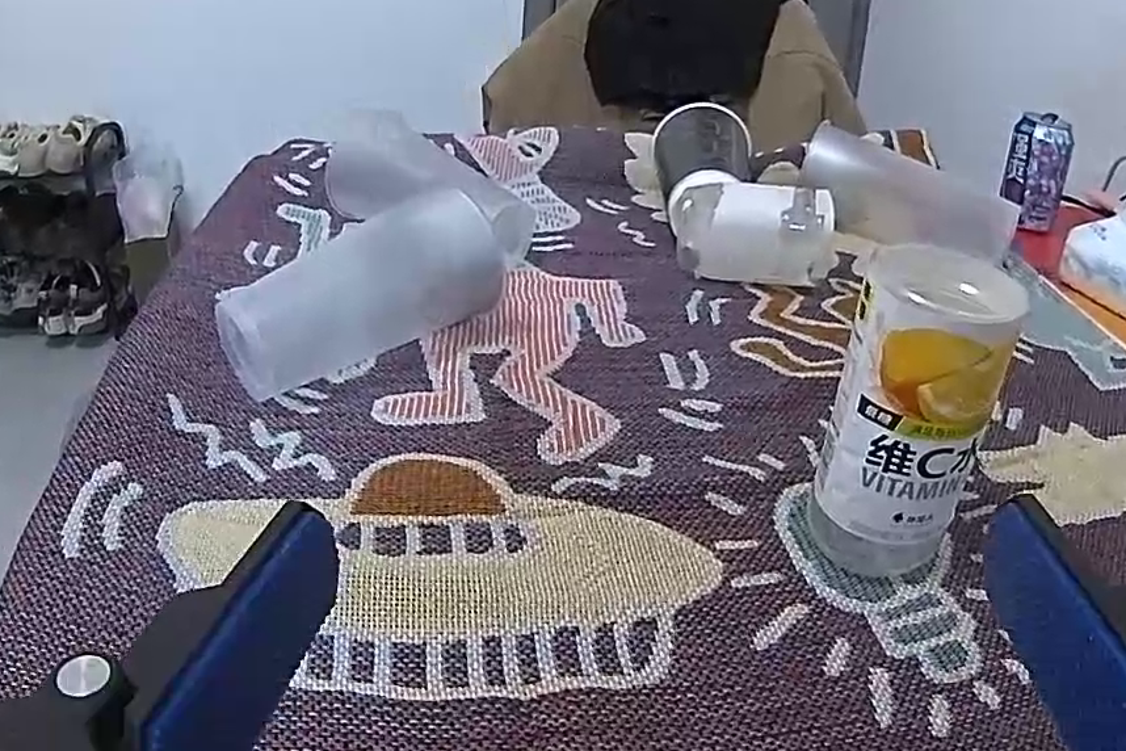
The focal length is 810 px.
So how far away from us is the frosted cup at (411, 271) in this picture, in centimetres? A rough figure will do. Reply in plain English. The camera sees the frosted cup at (411, 271) at a depth of 43cm.
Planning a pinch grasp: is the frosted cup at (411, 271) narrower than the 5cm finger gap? nope
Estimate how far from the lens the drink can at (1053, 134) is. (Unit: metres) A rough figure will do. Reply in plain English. Looking through the camera, the drink can at (1053, 134) is about 0.72m away.
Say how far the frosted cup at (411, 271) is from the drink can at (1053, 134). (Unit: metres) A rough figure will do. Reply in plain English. The frosted cup at (411, 271) and the drink can at (1053, 134) are 0.62m apart.
